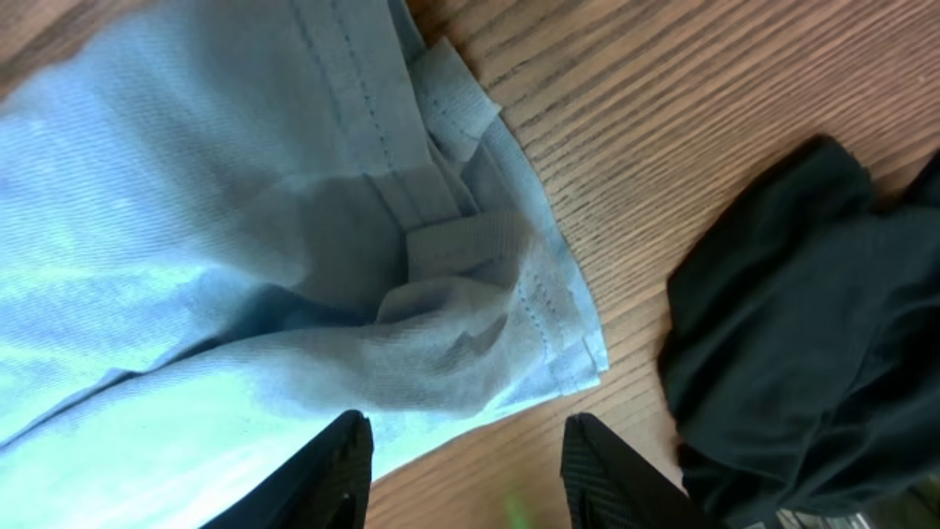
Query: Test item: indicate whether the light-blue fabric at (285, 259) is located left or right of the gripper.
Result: left
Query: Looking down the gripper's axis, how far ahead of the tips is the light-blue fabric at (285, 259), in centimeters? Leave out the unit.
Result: 3.2
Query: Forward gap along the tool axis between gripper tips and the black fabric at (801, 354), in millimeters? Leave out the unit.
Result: 78
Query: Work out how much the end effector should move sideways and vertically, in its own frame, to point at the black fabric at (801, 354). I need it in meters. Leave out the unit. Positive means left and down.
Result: (-0.127, 0.035)
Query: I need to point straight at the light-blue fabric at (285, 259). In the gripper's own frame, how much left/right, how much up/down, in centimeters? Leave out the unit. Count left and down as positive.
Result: (4.3, -2.4)
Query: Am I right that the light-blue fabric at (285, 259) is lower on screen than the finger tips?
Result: no
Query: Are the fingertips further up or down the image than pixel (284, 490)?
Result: up
